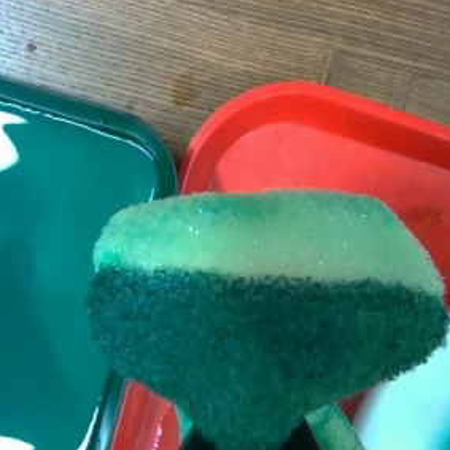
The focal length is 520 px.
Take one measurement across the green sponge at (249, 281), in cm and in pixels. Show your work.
Physical size ≈ 3.5 cm
Endpoints: (188, 197), (335, 400)
Size in pixels = √((335 - 188)² + (400 - 197)²) = 251 px
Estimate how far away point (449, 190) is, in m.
0.23
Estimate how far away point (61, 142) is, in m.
0.20
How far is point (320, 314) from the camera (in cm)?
6.6
